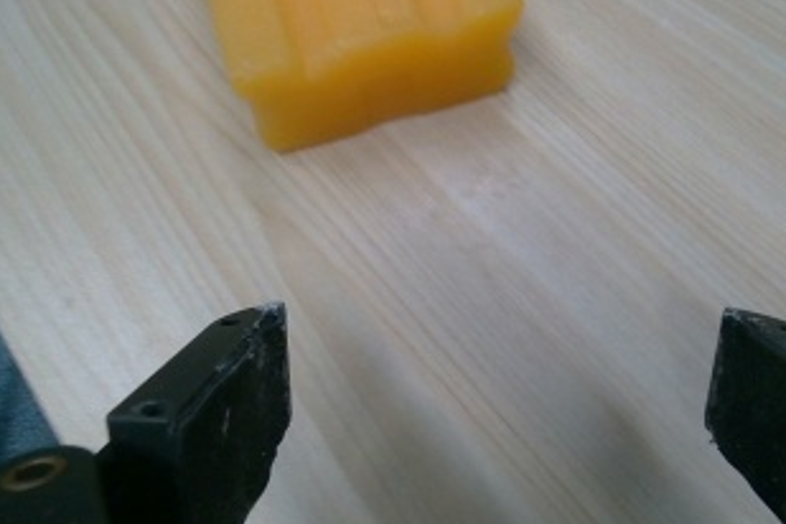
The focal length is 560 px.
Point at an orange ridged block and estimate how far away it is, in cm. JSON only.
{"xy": [349, 57], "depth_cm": 12.6}
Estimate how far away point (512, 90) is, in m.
0.154
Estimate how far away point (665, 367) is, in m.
0.125
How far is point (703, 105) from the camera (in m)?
0.149
